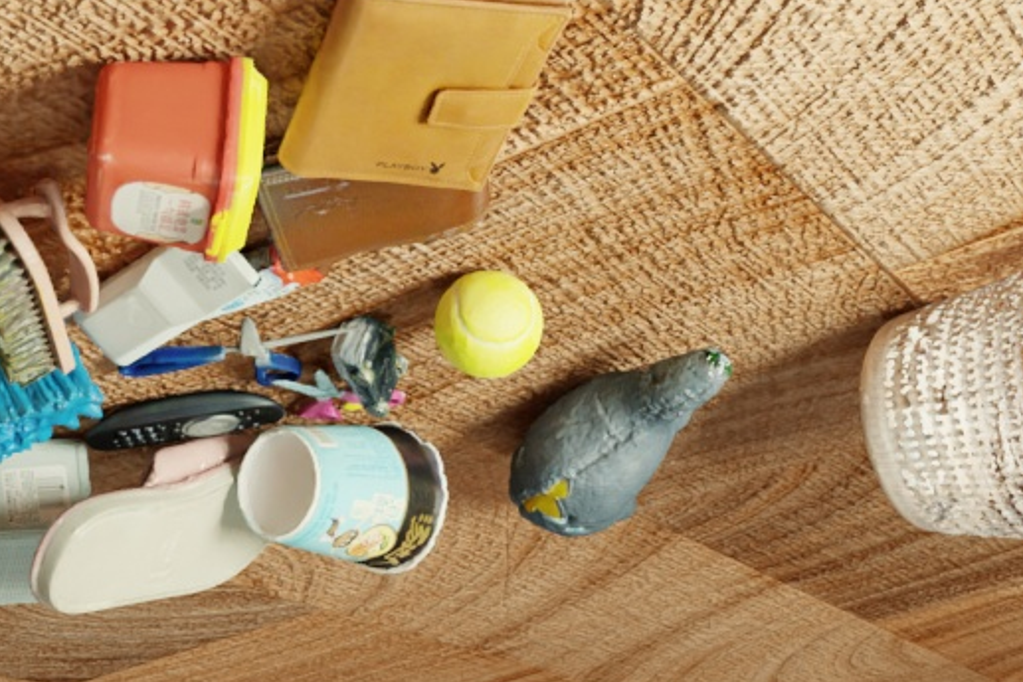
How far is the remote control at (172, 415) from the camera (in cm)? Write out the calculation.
Edges: (82, 437), (278, 402)
Actual size across the line of sight ≈ 13.5 cm
Size in pixels = √((278 − 82)² + (437 − 402)²) = 199 px
Focal length ≈ 1820 px
Distance = focal length × actual size ÷ size in pixels = 1820 × 13.5 ÷ 199 = 123.5 cm
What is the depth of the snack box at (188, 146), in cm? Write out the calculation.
Edges: (215, 60), (215, 261)
Actual size across the line of sight ≈ 9.6 cm
Size in pixels = 261 − 60 = 201 px
Distance = focal length × actual size ÷ size in pixels = 1820 × 9.6 ÷ 201 = 86.9 cm
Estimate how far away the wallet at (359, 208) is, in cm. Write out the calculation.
Edges: (259, 192), (479, 219)
Actual size across the line of sight ≈ 11.7 cm
Size in pixels = √((479 − 259)² + (219 − 192)²) = 222 px
Distance = focal length × actual size ÷ size in pixels = 1820 × 11.7 ÷ 222 = 95.9 cm
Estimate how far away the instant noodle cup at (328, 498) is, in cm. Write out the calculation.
Edges: (236, 497), (448, 497)
Actual size across the line of sight ≈ 14.7 cm
Size in pixels = 448 − 236 = 212 px
Distance = focal length × actual size ÷ size in pixels = 1820 × 14.7 ÷ 212 = 126.2 cm
